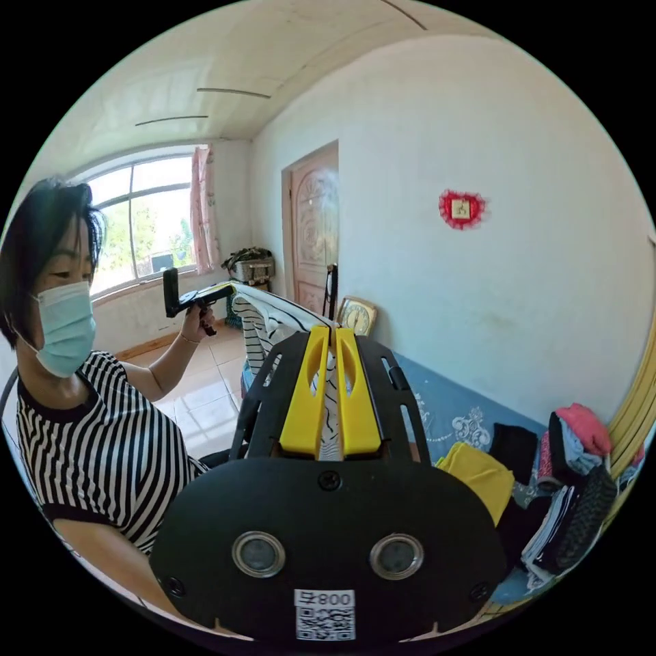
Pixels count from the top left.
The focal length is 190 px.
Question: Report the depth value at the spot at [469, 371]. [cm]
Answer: 130.5 centimeters.

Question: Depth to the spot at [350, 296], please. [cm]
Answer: The spot at [350, 296] sits about 200.9 centimeters away.

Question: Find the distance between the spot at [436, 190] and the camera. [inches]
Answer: Maybe 41.6 inches.

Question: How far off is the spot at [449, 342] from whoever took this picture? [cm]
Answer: Roughly 138.9 centimeters from the viewpoint.

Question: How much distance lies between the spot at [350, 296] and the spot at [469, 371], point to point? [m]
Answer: Straight line: 1.366 meters.

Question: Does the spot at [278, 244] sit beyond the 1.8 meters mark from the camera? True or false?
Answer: true

